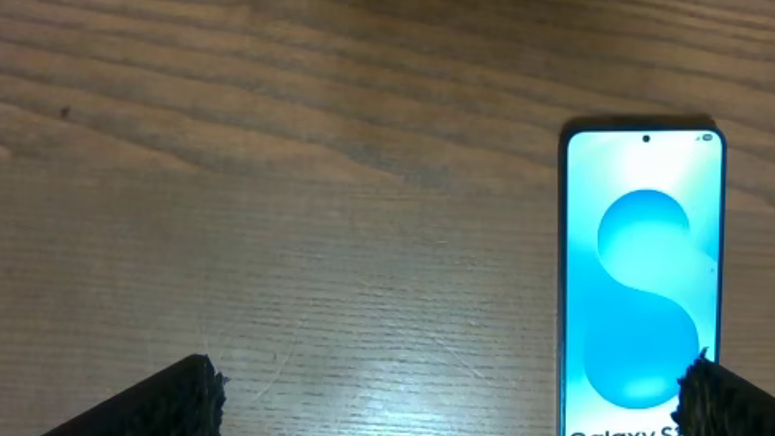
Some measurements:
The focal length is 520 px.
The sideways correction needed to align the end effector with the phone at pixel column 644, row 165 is 3 in right.
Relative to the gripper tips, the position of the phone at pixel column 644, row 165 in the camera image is higher.
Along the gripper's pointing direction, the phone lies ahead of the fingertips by 6 in.
